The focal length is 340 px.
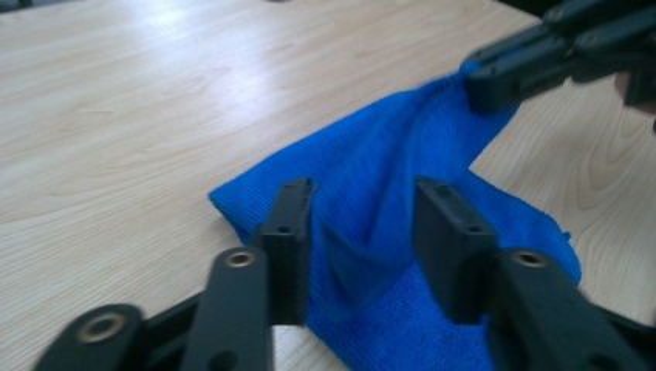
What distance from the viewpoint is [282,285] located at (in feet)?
0.238

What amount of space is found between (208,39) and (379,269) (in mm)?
293

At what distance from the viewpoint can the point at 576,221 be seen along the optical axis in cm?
22.1

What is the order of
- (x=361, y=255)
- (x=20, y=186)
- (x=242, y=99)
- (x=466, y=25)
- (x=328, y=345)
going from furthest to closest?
(x=466, y=25)
(x=242, y=99)
(x=20, y=186)
(x=328, y=345)
(x=361, y=255)

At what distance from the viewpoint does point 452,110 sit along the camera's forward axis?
0.514ft

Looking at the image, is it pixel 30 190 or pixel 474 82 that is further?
pixel 30 190

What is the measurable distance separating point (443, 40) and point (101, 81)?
0.330 meters

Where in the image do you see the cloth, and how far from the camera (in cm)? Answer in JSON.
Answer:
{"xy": [387, 232], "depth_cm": 11.4}

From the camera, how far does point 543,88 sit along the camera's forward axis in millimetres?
148

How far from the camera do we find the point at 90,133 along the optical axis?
223 millimetres

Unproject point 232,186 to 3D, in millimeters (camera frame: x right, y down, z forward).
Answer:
(-50, 0, 175)

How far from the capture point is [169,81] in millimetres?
268

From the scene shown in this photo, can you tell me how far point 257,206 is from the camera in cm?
16.7

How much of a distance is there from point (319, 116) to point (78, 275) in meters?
0.180

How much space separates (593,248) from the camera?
0.209 meters

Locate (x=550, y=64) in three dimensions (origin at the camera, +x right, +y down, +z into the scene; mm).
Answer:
(95, -52, 143)

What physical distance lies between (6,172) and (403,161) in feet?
0.748

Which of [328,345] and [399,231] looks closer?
[399,231]
